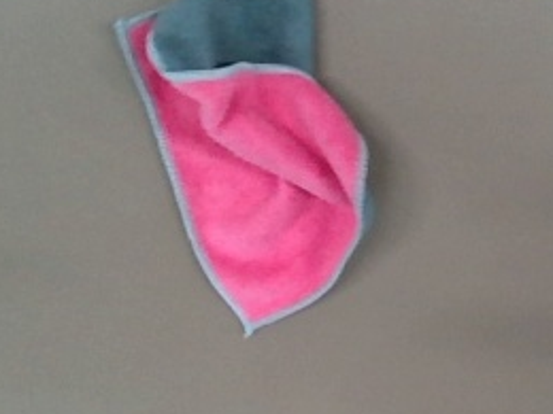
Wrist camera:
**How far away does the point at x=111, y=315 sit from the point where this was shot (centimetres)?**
61.5 cm

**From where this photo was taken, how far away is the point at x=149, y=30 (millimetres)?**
519 mm

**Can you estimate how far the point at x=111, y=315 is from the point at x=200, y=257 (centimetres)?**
8.2 cm

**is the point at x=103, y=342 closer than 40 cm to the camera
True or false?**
false

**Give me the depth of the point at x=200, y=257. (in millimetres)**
591 mm

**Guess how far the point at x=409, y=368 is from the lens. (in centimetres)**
60.1 cm

